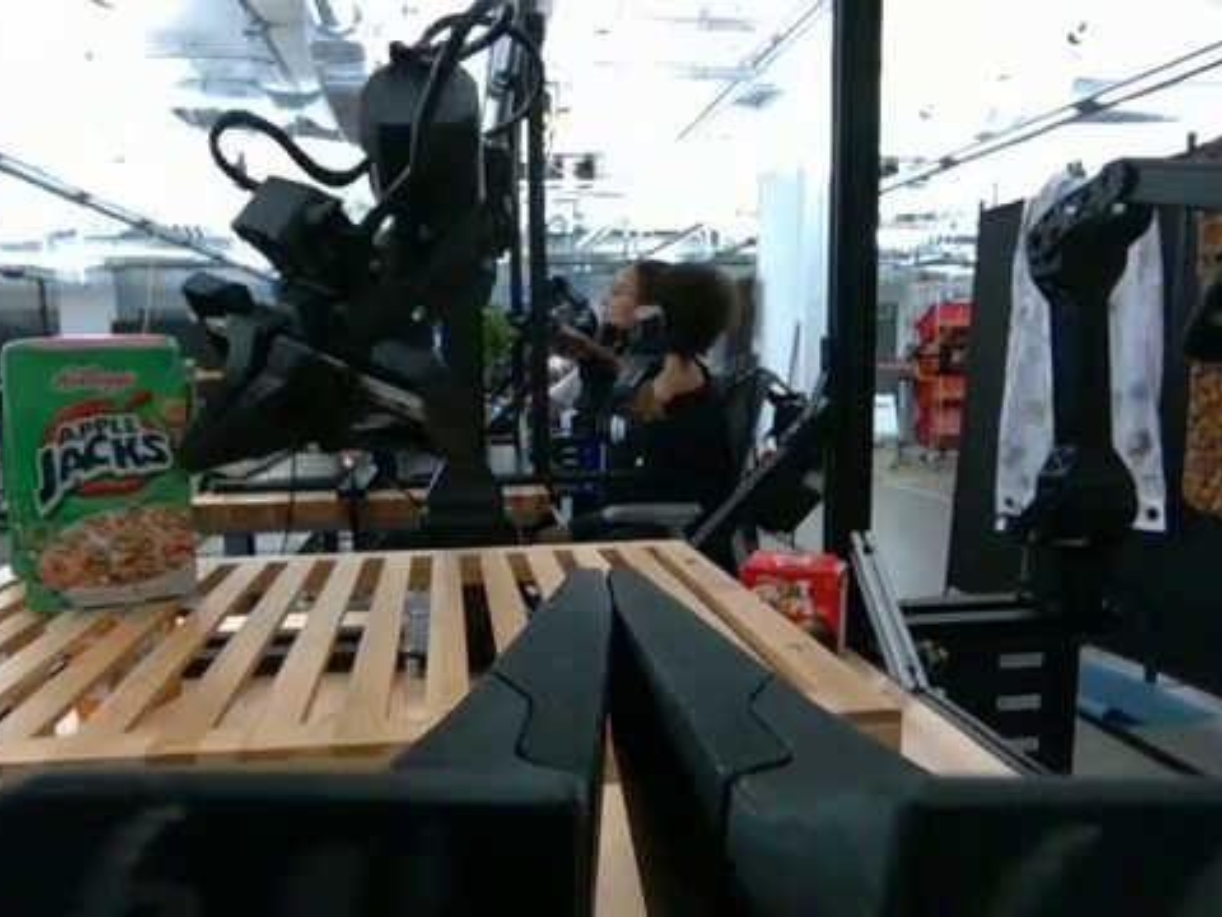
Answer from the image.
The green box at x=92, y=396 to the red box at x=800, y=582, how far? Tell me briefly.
It's about 19.1 inches.
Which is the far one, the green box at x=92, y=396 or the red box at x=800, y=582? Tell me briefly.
I think the red box.
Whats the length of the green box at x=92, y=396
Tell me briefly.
It's about 4.9 inches long.
